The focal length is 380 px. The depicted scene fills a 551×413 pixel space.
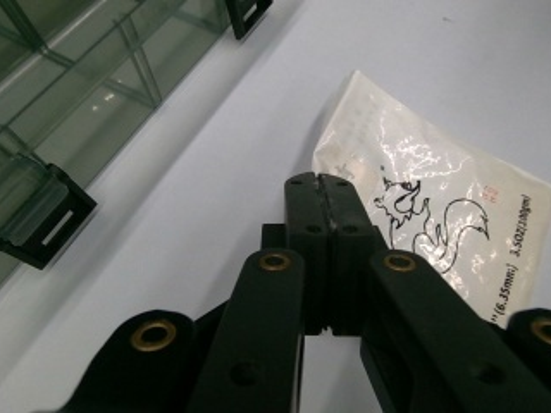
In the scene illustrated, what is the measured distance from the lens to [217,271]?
0.407 ft

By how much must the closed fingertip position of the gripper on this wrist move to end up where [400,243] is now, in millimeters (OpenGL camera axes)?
(27, -10, -12)

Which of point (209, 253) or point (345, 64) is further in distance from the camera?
point (345, 64)

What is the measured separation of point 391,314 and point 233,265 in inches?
2.76

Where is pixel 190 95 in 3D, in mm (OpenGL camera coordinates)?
(-35, 46, -156)

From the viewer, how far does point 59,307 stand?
0.393 ft

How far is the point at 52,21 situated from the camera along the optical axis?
0.539 feet

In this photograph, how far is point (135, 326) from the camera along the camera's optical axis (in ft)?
0.20

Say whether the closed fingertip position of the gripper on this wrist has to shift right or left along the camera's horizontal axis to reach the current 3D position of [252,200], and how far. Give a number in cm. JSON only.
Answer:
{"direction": "left", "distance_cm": 2.3}

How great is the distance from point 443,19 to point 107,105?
15.5cm

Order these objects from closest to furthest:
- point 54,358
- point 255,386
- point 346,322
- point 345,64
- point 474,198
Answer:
1. point 255,386
2. point 346,322
3. point 54,358
4. point 474,198
5. point 345,64

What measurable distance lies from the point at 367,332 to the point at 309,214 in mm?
31

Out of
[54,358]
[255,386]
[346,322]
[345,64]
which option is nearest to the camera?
[255,386]

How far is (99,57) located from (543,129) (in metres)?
0.17

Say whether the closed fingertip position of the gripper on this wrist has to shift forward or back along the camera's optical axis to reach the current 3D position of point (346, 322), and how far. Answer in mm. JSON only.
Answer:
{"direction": "back", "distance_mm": 27}

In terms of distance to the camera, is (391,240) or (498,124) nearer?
(391,240)

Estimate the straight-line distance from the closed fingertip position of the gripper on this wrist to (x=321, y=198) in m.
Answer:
0.01

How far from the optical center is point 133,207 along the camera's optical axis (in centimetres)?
13.4

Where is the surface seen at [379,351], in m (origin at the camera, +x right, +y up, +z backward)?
(0.021, -0.029, -0.072)

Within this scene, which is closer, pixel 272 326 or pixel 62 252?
pixel 272 326

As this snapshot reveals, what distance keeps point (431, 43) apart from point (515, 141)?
60 millimetres

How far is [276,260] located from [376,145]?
83mm

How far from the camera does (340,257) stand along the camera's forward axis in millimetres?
81

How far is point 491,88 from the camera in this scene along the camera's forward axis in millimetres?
156

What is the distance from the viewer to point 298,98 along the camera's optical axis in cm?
15.5

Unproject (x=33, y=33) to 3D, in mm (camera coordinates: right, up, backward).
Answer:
(-100, 72, -159)

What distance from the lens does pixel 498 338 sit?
0.05 metres
